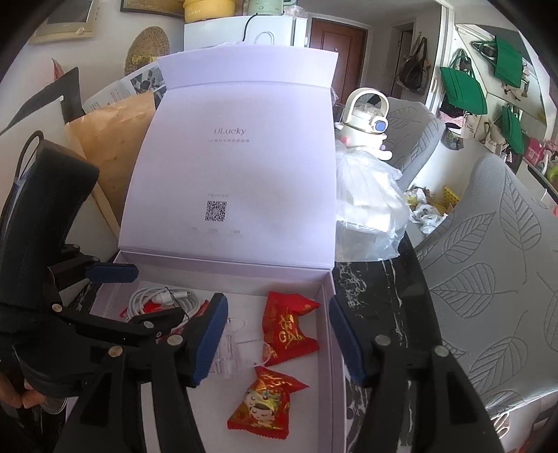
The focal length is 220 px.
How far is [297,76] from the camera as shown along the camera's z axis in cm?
20.6

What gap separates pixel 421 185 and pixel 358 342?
2.18m

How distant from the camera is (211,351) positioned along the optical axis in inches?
3.03

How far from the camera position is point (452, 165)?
4.665 ft

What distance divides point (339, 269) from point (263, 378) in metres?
0.17

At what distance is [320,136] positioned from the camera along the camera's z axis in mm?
204

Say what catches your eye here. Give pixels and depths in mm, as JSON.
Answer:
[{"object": "crumpled translucent plastic bag", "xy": [365, 208], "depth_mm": 198}, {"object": "black marbled tabletop", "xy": [383, 278], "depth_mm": 256}]

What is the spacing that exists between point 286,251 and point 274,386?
0.12 metres

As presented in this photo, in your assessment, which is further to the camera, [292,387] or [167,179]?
[167,179]

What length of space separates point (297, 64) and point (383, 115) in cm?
21.0

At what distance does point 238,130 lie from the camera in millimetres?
203

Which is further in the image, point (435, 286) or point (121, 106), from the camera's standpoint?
point (435, 286)

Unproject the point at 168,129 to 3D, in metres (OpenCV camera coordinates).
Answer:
(-0.128, -0.131, 0.202)

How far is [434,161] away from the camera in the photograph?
1.46 meters

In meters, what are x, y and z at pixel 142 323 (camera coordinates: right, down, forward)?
(-0.082, 0.050, 0.105)

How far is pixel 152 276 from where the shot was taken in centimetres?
21.3

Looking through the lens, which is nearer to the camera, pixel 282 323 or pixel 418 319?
pixel 282 323

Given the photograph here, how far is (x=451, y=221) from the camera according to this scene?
1.029ft
